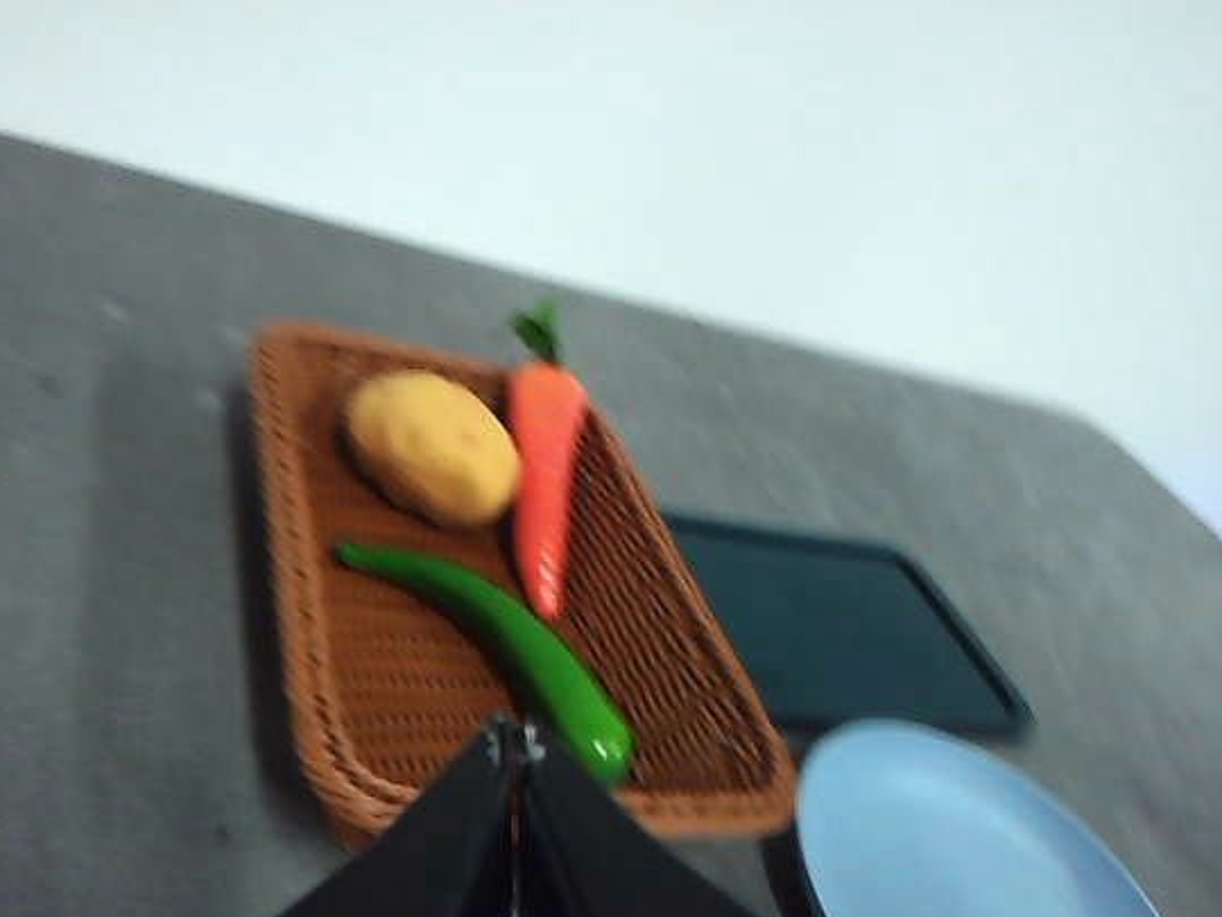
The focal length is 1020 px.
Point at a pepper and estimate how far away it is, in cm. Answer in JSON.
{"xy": [498, 637], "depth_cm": 42.9}
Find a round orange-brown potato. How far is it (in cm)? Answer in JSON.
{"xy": [433, 444], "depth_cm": 46.6}
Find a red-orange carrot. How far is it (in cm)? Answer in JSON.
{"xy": [544, 476], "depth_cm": 49.8}
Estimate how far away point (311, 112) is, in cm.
69.2
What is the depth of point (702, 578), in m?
0.582
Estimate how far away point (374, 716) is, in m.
0.396
